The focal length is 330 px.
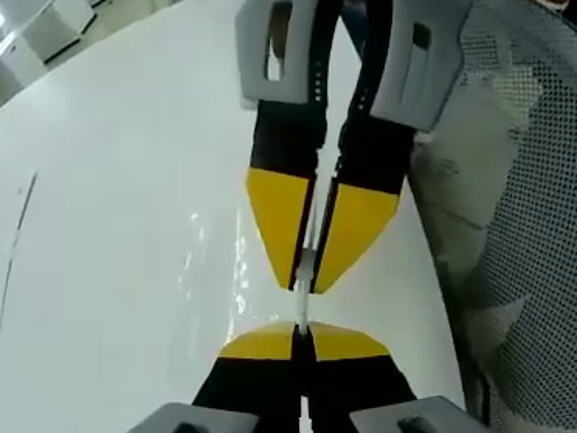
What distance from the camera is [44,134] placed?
1.749 ft

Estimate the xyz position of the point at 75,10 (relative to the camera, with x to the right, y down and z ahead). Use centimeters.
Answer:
(-258.0, -230.4, 268.7)

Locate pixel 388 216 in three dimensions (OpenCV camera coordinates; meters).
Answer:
(0.036, 0.001, 0.116)

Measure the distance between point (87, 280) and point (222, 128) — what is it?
0.246 meters

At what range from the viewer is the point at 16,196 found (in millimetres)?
464

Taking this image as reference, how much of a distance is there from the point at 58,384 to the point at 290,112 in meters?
0.399

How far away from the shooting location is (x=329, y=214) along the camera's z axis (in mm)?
118

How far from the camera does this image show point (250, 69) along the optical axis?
0.103 metres

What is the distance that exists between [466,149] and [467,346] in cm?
15.9

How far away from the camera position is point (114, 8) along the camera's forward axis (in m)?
3.012

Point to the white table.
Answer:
(103, 263)

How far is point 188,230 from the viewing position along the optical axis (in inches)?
12.65

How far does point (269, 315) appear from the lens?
0.262 meters

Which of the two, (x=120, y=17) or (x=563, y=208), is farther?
(x=120, y=17)

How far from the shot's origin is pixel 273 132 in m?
0.112

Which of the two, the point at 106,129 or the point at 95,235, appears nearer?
the point at 95,235

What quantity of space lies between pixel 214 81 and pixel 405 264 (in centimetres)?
34.8

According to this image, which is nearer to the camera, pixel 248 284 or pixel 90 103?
pixel 248 284

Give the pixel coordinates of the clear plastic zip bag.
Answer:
(301,306)
